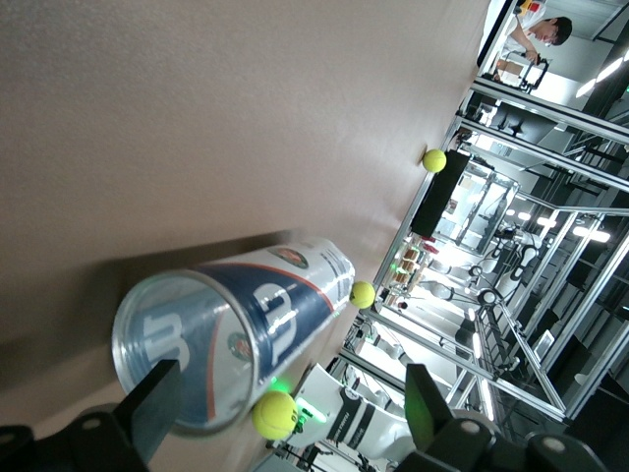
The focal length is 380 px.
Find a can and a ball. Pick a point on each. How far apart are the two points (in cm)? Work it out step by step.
Can: at (285, 300), depth ≈ 19.9 cm
Ball: at (273, 415), depth ≈ 54.2 cm
Offset in the image plane ≈ 22.3 cm
Depth offset = 54.2 - 19.9 = 34.3 cm
Distance = √(offset in the image plane² + depth offset²) = √(22.3² + 34.3²) = 40.9 cm
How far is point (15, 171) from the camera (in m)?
0.11
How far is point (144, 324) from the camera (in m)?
0.19
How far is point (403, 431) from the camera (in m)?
0.88
